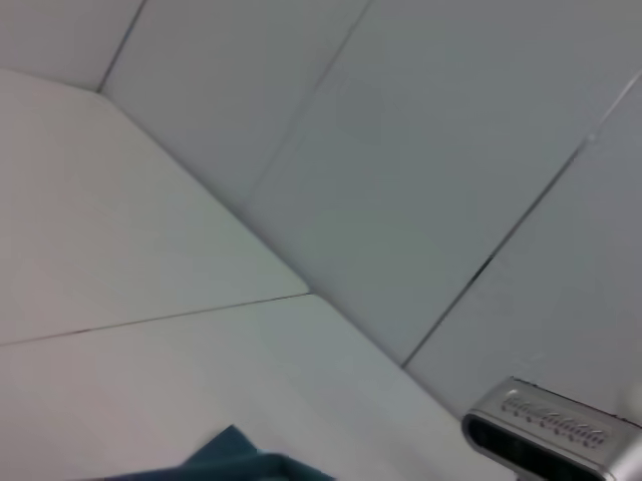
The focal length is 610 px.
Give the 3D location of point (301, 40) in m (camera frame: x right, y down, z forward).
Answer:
(-0.021, -0.331, 0.994)

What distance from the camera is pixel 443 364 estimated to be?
2.920 feet

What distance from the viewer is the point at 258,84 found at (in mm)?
1031

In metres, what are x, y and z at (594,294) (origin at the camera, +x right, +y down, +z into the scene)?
(0.362, 0.064, 0.798)

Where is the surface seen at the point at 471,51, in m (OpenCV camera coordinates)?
(0.223, -0.274, 0.872)

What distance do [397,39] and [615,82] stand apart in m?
0.31

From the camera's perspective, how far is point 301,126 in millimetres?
998

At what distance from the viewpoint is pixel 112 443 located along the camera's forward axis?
0.47 meters

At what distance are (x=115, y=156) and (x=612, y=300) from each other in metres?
0.74

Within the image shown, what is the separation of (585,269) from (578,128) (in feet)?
0.60

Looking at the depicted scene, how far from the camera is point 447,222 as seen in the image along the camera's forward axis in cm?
88.8

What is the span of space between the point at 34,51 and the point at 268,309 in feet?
1.99

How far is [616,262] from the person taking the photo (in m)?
0.79

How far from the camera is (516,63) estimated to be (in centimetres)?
84.5

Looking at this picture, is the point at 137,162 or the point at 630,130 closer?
the point at 630,130

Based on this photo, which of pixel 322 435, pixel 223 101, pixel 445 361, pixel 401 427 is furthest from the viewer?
pixel 223 101

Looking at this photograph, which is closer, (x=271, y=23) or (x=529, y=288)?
(x=529, y=288)

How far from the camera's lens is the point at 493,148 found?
0.86 meters

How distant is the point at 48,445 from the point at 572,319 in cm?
64.8

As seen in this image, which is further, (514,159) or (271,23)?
(271,23)

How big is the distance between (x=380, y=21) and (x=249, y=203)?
36.1 centimetres

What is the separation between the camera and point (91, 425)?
47.1cm

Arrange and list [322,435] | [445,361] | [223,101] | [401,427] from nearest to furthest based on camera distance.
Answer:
[322,435], [401,427], [445,361], [223,101]
